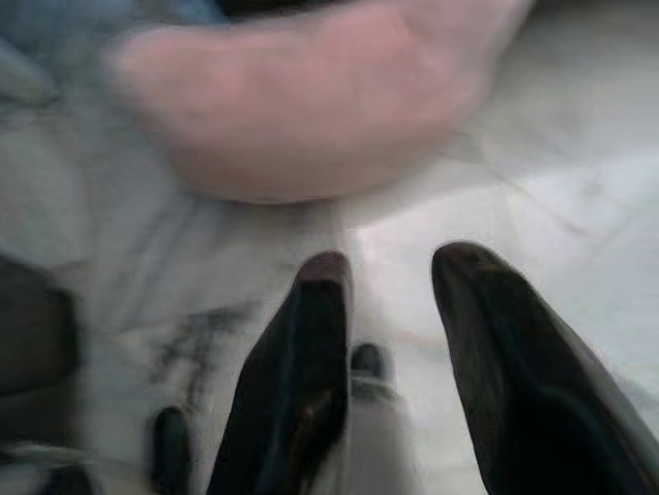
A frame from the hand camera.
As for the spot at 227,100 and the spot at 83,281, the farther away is the spot at 83,281.
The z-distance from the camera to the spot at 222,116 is 0.39 meters.
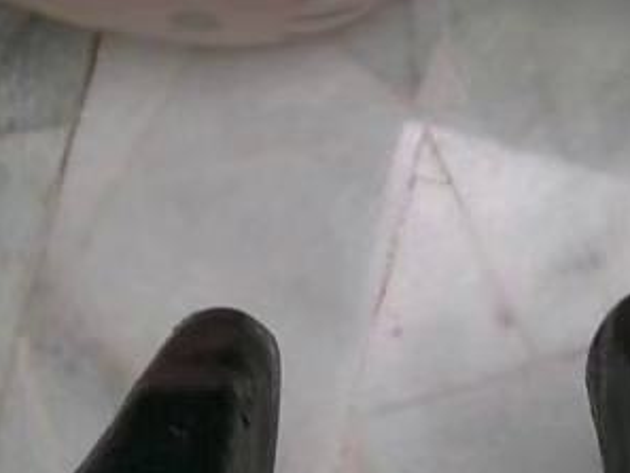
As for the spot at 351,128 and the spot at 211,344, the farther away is the spot at 351,128.
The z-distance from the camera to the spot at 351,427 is 0.64 meters.
